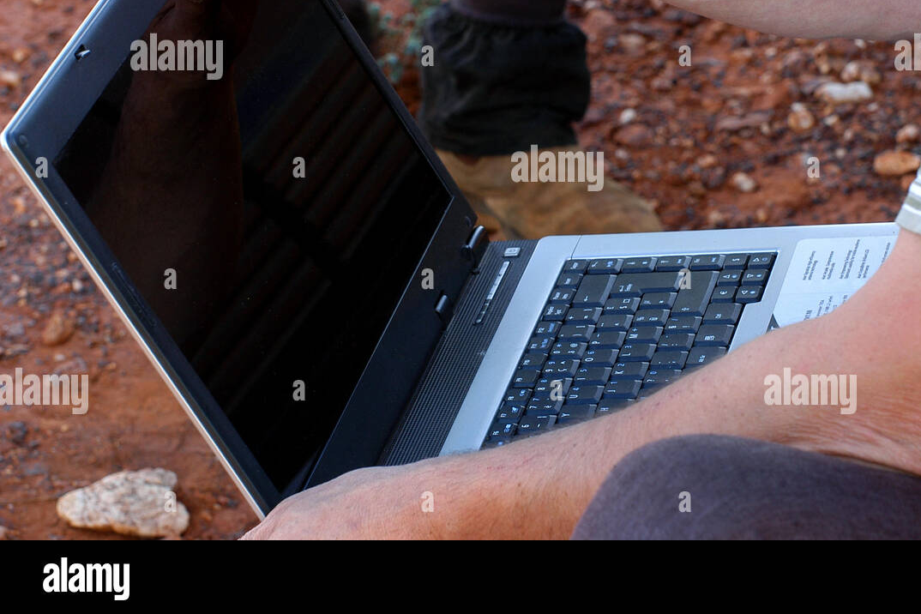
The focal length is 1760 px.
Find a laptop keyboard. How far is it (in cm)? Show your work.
Position in the image: (624, 334)
Opposite edges: (484, 442), (772, 252)
Size in pixels = sqrt((772 - 484)**2 + (442 - 252)**2) = 345 px
Real size ~ 18.6 cm
Depth = focal length * real size / size in pixels = 1760 * 18.6 / 345 = 94.9 cm
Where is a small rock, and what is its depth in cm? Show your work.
Position in the image: (127, 505)
Opposite edges: (57, 505), (182, 505)
Size in pixels = 182 - 57 = 125 px
Real size ~ 8.3 cm
Depth = focal length * real size / size in pixels = 1760 * 8.3 / 125 = 116.9 cm
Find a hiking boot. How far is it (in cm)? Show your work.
Position in the image: (544, 200)
Opposite edges: (453, 177), (660, 224)
Size in pixels = sqrt((660 - 453)**2 + (224 - 177)**2) = 212 px
Real size ~ 17.2 cm
Depth = focal length * real size / size in pixels = 1760 * 17.2 / 212 = 142.8 cm
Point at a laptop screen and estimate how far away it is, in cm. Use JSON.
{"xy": [255, 193], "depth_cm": 89.2}
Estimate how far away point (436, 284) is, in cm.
99.3
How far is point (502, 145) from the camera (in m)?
1.41
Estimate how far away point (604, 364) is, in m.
0.93
